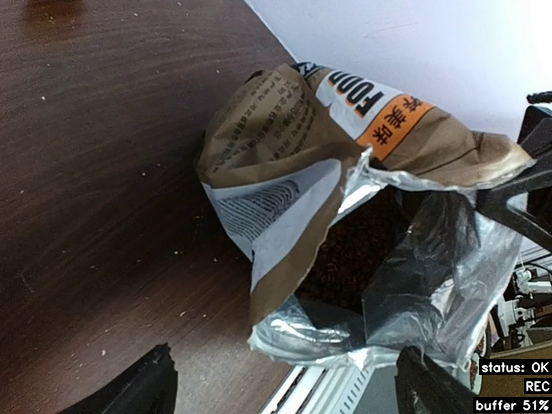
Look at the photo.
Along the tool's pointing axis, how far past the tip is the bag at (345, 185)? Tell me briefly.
4.4 cm forward.

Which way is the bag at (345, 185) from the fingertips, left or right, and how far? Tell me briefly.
2.3 cm to the right or so.

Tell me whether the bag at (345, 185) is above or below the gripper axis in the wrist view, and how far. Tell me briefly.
Should be 5.1 cm up.

